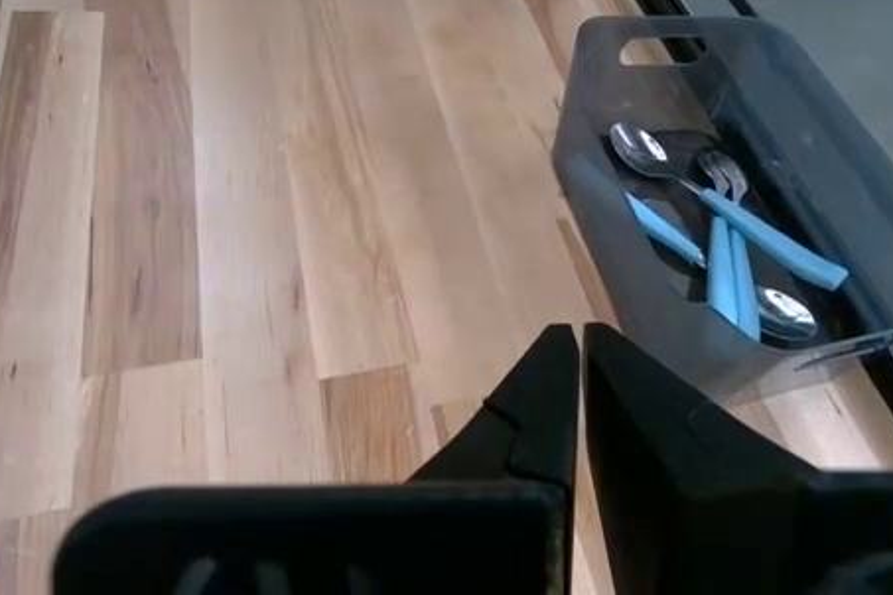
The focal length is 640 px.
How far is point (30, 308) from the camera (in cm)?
26.2
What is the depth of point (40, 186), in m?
0.294
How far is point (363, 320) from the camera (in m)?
0.295
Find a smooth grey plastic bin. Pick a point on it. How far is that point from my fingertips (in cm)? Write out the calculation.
Where the fingertips would meet: at (581, 352), depth ≈ 10.9 cm
Smooth grey plastic bin: at (752, 95), depth ≈ 39.5 cm
Ahead = object depth - fingertip depth = 39.5 - 10.9 = 28.6 cm
Right of the fingertips ≈ 13.3 cm
Down from the fingertips ≈ -11.0 cm
Distance = sqrt(ahead^2 + right^2 + down^2) = sqrt(28.6^2 + 13.3^2 + (-11.0)^2) = 33.4 cm
